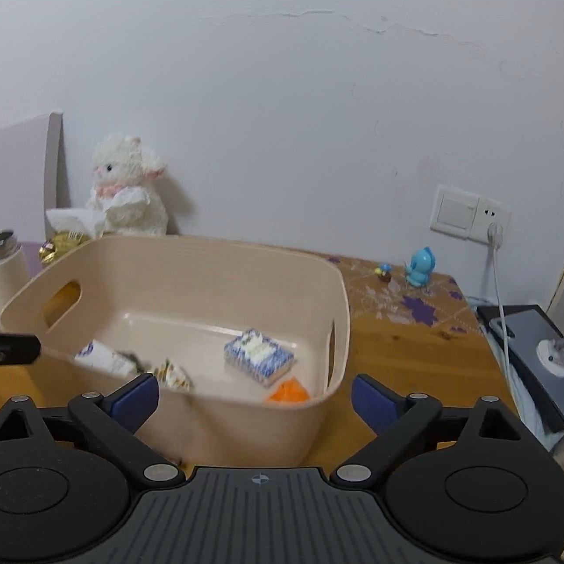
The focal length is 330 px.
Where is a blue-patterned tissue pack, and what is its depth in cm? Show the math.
Position in the image: (253, 351)
Endpoints: (233, 340), (284, 373)
Apparent size = √((284 − 233)² + (373 − 340)²) = 61 px
Real size ≈ 6.6 cm
Distance from the camera = focal length × real size / apparent size = 330 × 6.6 / 61 = 35.7 cm
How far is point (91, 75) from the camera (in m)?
0.488
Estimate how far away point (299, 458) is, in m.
0.238
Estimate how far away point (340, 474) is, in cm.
5.8
